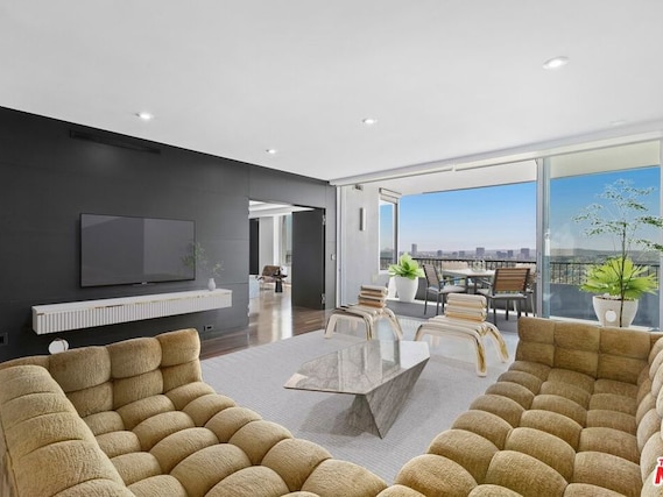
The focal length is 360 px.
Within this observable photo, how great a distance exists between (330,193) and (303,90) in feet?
13.5

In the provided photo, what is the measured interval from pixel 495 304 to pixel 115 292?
18.1ft

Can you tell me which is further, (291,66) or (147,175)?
(147,175)

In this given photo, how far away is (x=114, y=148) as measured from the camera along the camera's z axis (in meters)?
4.17

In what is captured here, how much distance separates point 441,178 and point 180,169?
193 inches

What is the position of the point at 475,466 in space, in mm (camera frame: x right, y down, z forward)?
(542, 817, 1338)

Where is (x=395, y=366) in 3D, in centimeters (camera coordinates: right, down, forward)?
(49, 90, 273)

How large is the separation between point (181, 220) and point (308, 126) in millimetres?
2163

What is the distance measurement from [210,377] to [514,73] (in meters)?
3.61

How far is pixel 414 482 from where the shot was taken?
1.22 m

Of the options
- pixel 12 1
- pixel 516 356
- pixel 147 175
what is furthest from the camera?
pixel 147 175

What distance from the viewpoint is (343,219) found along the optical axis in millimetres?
7239

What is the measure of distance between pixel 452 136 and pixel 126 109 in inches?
135

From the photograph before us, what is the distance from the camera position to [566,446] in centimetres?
145

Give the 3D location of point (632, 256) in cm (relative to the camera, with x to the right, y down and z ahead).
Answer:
(355, 10, 418)

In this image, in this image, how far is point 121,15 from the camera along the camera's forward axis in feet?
6.64

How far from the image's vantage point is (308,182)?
6612mm

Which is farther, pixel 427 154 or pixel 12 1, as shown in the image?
pixel 427 154

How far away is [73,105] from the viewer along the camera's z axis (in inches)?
129

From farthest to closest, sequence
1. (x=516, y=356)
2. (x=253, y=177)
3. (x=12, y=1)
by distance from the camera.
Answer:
(x=253, y=177)
(x=516, y=356)
(x=12, y=1)

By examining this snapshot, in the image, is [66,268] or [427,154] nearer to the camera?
[66,268]

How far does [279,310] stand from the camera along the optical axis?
6.91 meters

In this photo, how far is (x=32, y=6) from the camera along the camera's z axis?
1.96m
